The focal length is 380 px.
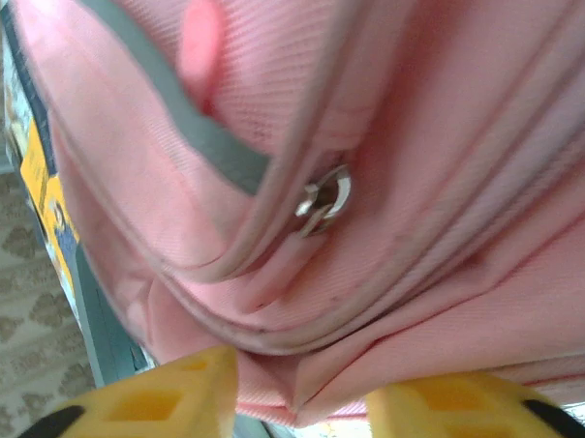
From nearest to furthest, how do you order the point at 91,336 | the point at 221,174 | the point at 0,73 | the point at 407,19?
the point at 407,19
the point at 221,174
the point at 91,336
the point at 0,73

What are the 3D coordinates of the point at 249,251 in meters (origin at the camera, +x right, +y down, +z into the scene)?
(-0.009, 0.007, 0.082)

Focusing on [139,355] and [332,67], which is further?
[139,355]

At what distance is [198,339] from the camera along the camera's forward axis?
0.110 meters

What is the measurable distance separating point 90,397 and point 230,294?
0.036 metres

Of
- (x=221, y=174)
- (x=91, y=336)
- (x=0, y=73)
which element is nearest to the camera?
(x=221, y=174)

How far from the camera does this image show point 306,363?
0.282 ft

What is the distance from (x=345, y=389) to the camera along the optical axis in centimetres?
7.9

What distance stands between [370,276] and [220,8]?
0.062m

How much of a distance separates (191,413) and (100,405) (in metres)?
0.017

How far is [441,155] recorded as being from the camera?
2.46 inches

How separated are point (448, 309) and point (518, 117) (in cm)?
3.6

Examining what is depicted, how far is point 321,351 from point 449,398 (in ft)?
0.092

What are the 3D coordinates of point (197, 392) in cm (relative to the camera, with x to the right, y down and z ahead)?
(-1.7, 3.1, 6.8)

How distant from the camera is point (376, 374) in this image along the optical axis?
75mm

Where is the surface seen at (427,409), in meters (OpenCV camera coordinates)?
(0.022, 0.031, 0.061)

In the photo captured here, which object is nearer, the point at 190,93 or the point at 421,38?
the point at 421,38

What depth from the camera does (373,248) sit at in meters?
0.072

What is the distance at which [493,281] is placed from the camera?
6.7 cm

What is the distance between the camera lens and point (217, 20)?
7.8 centimetres

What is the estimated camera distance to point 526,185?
61 mm

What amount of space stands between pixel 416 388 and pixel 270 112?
5.9 cm

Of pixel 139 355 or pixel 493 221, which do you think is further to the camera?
pixel 139 355
